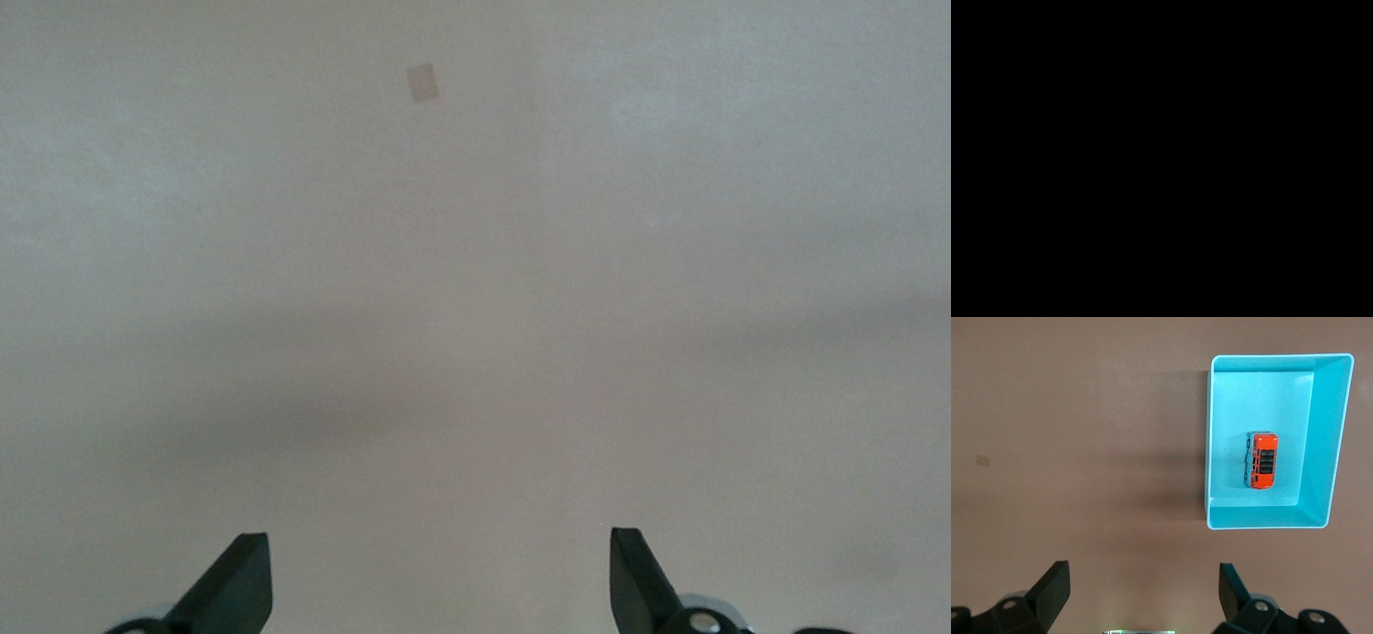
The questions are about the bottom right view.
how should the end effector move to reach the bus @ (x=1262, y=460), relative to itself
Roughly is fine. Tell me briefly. Approximately 214 millimeters right, 51 millimeters up and 357 millimeters forward.
